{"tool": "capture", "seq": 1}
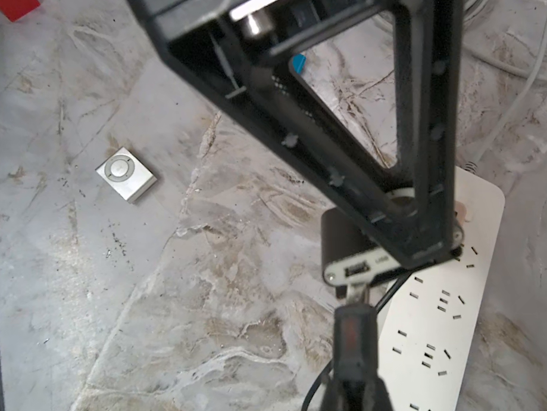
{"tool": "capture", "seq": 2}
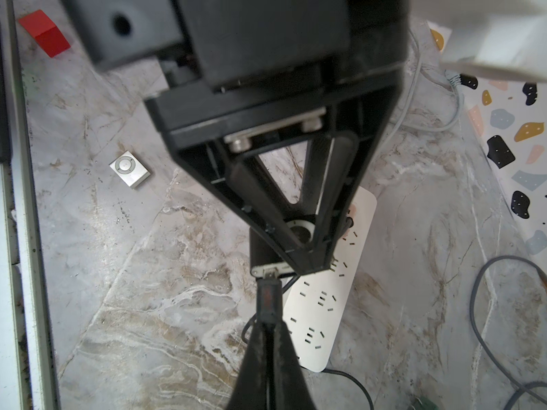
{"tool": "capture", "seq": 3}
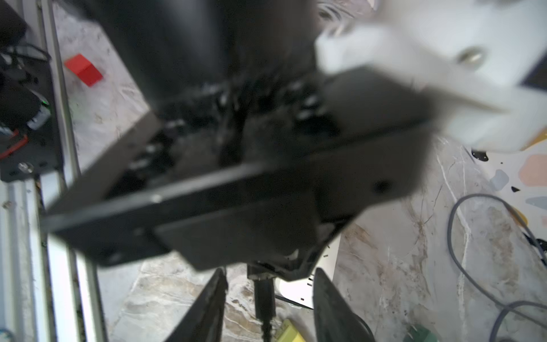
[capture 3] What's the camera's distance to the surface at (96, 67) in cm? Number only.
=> 35.2
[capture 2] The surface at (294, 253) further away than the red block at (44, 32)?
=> No.
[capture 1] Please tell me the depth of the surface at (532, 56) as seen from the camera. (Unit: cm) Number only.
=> 40.7
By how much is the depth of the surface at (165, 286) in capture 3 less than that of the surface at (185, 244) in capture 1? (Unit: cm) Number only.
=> 9.2
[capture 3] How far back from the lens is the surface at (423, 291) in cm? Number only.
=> 31.7
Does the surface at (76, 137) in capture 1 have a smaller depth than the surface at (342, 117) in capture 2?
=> No.
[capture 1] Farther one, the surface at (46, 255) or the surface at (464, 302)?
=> surface at (46, 255)
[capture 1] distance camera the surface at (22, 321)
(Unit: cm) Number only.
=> 35.1
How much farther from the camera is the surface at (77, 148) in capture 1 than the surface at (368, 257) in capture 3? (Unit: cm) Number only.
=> 6.5
